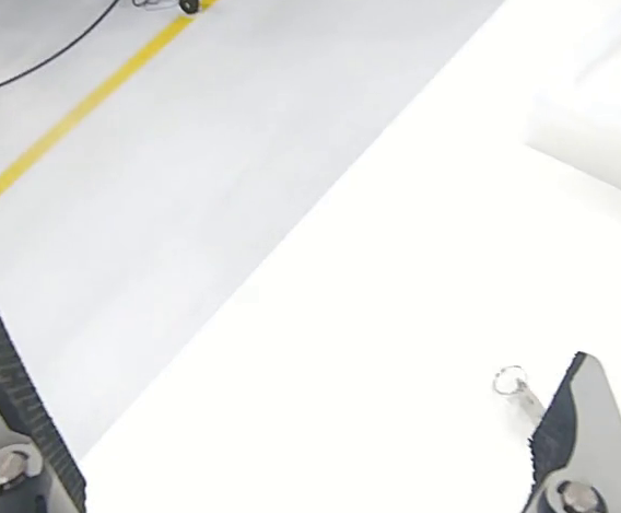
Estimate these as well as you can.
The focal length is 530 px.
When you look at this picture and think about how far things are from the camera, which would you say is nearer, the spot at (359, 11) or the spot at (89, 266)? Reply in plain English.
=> Closer: the spot at (89, 266)
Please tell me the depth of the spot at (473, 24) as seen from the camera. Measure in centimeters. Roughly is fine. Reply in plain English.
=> Estimated at 155 cm.
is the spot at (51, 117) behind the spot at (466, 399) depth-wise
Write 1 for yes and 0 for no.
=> 1
